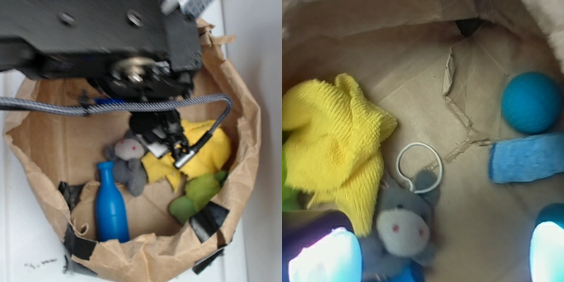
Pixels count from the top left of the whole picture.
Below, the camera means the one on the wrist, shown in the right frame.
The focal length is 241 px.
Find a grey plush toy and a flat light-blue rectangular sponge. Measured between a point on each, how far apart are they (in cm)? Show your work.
Grey plush toy: at (402, 227), depth: about 13.1 cm
Flat light-blue rectangular sponge: at (538, 156), depth: about 15.0 cm
Difference in the image plane: about 9.2 cm
Depth difference = 15.0 - 13.1 = 1.9 cm
Distance = sqrt(difference in the image plane^2 + depth difference^2) = sqrt(9.2^2 + 1.9^2) = 9.4 cm
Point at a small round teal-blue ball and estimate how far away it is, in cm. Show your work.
Location: (530, 102)
Edge pixels: (532, 72), (532, 134)
Apparent size = 134 - 72 = 62 px
True size: about 4.1 cm
Distance from the camera = focal length * true size / apparent size = 241 * 4.1 / 62 = 15.9 cm
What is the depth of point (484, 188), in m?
0.17
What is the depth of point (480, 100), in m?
0.18
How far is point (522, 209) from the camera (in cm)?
16.9
